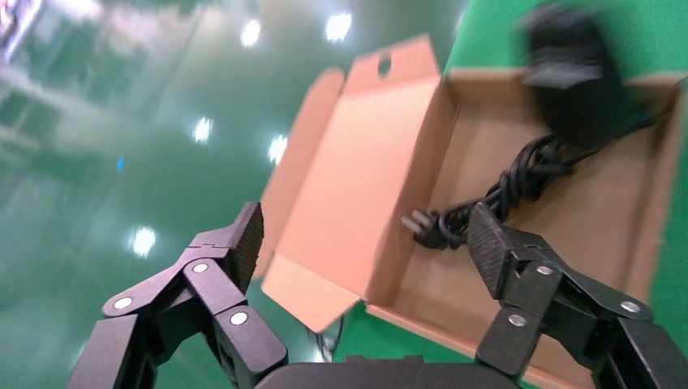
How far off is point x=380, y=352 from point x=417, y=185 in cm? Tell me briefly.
About 17.0 centimetres, straight-line.

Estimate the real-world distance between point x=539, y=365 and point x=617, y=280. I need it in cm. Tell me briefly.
My estimate is 9.1 centimetres.

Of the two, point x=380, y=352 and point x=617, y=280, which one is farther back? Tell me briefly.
Point x=380, y=352.

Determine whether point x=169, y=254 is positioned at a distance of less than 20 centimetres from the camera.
no

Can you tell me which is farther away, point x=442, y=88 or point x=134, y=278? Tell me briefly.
Point x=134, y=278, by depth.

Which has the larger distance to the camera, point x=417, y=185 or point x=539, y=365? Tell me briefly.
point x=417, y=185

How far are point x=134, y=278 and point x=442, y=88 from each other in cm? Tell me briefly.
54.1 centimetres or so.

